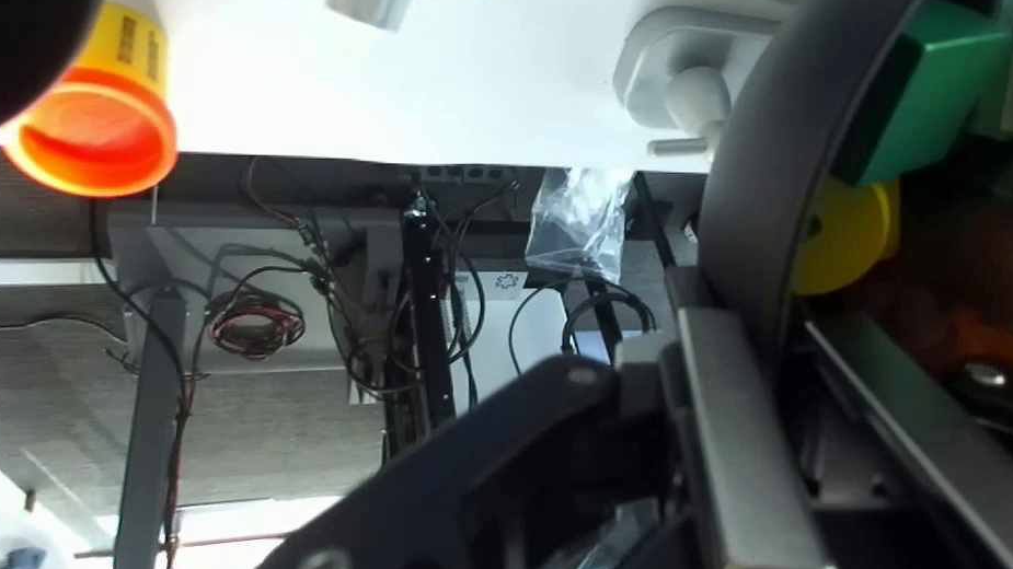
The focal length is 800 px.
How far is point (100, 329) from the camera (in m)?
2.063
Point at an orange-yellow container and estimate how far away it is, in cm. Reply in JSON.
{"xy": [99, 118], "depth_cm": 26.5}
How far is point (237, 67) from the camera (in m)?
0.317
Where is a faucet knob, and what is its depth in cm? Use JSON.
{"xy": [699, 99], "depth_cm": 34.0}
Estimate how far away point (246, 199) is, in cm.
176.7
